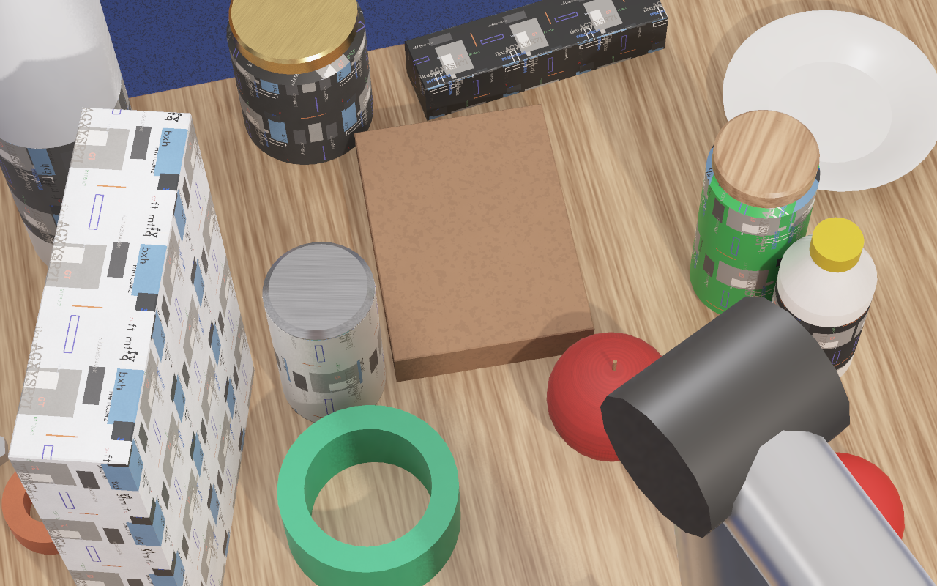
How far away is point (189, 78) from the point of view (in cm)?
240.5

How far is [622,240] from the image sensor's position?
1.29 meters

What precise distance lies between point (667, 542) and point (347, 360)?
0.738 ft

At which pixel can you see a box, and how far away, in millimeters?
(471, 242), 1261 millimeters

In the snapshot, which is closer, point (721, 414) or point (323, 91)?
point (721, 414)

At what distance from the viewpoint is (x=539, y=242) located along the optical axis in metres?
1.26

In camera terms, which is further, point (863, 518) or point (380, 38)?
point (380, 38)

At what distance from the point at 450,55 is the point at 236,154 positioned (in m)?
0.16

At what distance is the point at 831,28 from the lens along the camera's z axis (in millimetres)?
1359

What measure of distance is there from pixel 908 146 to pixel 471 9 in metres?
1.20

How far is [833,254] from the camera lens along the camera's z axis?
44.61 inches

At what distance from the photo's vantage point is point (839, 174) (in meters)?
1.30

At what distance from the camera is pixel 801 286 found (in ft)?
3.80

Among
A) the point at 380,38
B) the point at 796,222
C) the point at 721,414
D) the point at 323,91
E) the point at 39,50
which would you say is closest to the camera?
the point at 721,414

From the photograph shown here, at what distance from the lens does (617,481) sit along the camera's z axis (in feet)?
3.97

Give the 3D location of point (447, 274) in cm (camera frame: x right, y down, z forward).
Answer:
(-1.3, -1.2, 125.0)

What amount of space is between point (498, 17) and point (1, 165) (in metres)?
0.36

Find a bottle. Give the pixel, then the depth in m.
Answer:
(829, 287), 1.150 m

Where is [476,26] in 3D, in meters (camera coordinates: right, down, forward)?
(0.006, -0.182, 1.337)
